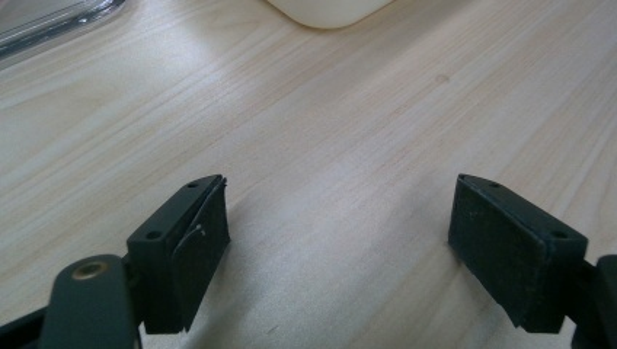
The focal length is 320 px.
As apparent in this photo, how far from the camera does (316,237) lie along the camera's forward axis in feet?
0.35

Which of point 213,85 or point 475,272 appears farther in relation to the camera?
point 213,85

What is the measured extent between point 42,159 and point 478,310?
162 mm

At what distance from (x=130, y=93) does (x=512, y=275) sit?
0.15 metres

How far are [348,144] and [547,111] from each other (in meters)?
0.09

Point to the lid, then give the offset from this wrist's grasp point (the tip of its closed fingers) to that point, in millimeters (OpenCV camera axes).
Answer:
(51, 22), offset (-137, -83, 42)

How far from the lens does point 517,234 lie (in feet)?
0.21

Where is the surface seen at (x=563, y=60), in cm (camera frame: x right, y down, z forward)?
(12.1, -5.4, 14.9)

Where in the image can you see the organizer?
(332, 12)

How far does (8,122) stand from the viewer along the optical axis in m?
0.13

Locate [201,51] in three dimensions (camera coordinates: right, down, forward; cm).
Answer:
(-5.0, -5.8, 14.8)

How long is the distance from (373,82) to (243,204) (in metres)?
0.08

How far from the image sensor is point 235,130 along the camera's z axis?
4.99 inches

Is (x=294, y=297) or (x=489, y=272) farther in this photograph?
(x=294, y=297)

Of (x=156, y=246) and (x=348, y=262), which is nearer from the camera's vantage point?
(x=156, y=246)

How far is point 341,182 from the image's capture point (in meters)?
0.12

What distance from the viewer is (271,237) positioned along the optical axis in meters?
0.11

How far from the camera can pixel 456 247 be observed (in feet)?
0.33

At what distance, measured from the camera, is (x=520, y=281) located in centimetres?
6.4
